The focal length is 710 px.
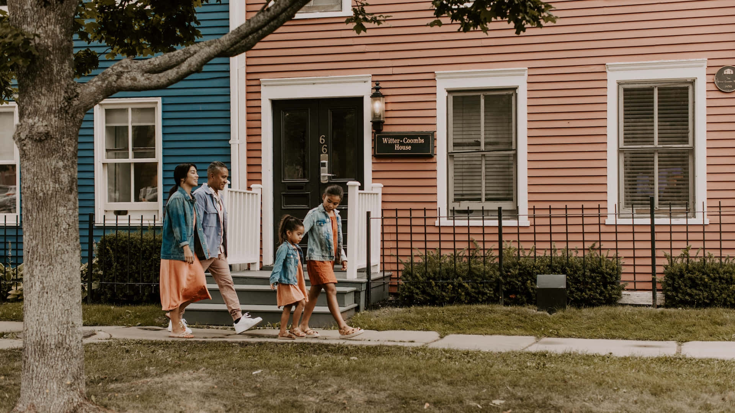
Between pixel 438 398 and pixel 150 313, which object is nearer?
pixel 438 398

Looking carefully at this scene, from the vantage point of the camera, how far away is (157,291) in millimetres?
9727

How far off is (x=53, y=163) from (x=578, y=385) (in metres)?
3.78

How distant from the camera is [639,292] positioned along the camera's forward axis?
9.16m

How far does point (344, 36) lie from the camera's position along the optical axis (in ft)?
32.9

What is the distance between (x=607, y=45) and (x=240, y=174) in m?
5.33

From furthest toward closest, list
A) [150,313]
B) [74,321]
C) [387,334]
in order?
[150,313] > [387,334] > [74,321]

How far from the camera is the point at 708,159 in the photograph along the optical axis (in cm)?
916

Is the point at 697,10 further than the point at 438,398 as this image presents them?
Yes

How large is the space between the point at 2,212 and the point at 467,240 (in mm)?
7226

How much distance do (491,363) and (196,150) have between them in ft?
20.5

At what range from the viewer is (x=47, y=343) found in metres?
4.38

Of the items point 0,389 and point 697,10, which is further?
point 697,10

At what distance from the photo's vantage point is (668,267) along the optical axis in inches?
330

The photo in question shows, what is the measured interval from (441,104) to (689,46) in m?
3.27

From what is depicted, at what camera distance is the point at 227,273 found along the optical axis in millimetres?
7445

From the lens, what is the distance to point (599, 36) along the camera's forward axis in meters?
9.42

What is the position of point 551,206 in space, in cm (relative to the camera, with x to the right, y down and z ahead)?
(247, 0, 954)

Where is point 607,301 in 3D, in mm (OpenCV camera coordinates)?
(2906, 1151, 8578)

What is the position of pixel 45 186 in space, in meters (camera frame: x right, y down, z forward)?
(-2.00, -0.12, 4.40)

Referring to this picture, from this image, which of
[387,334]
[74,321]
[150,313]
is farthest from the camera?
[150,313]

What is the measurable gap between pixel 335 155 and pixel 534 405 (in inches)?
239

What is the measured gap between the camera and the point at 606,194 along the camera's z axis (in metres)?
9.41
